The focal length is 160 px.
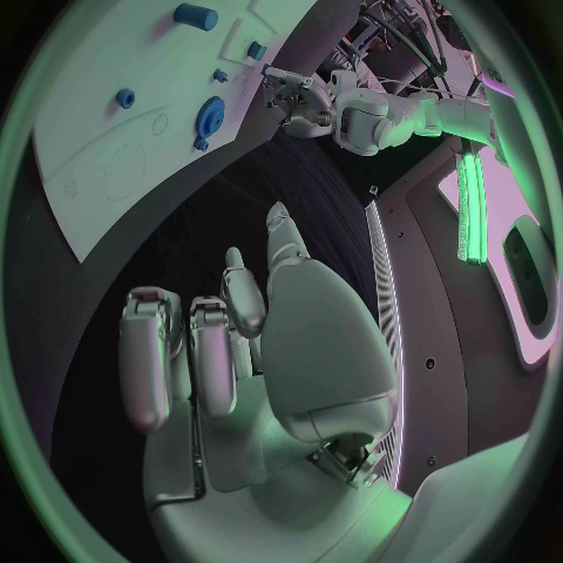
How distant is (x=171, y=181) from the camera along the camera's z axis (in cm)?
23.8

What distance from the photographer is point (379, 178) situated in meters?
2.32

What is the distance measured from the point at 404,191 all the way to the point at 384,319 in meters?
1.81

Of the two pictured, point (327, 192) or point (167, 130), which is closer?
point (167, 130)

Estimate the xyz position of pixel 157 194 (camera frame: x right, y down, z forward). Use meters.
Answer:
(-0.212, -0.124, 0.218)

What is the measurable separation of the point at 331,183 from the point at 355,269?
3.321ft

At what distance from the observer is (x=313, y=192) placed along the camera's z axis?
4.619 ft

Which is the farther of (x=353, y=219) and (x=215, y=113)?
(x=353, y=219)

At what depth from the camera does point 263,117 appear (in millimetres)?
413

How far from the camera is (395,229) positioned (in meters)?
1.84

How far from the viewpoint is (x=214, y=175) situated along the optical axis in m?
0.40

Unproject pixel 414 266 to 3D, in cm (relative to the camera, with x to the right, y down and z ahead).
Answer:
(154.8, -12.7, 137.3)

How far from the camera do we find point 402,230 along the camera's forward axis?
67.14 inches

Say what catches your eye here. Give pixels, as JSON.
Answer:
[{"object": "board", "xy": [106, 154]}]

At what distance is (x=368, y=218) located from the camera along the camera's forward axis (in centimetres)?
247.0

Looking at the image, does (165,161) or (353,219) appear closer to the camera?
(165,161)

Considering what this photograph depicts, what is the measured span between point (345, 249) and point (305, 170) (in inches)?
30.21

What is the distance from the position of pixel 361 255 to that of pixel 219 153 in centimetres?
178.4
